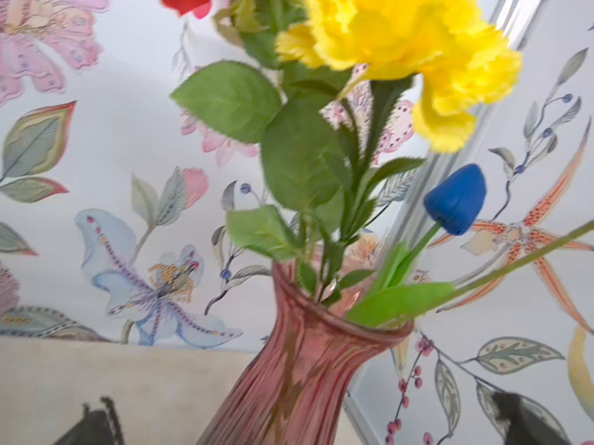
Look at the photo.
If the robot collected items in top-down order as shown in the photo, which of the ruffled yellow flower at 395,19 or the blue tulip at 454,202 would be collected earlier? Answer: the ruffled yellow flower
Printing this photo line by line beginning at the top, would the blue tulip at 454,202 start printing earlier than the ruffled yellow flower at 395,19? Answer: no
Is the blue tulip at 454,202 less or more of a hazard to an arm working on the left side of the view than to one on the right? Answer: less
